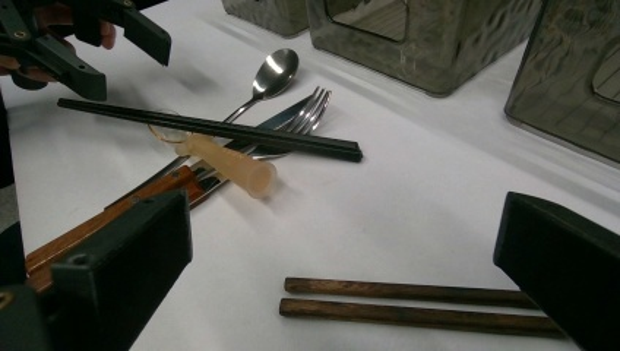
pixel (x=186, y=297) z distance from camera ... 15.0 centimetres
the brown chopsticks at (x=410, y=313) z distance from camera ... 12.7 centimetres
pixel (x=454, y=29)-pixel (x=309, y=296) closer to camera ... pixel (x=309, y=296)
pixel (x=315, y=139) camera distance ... 20.1 centimetres
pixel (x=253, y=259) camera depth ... 15.9 centimetres
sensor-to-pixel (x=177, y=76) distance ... 31.4 centimetres
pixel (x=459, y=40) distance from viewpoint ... 19.6 centimetres
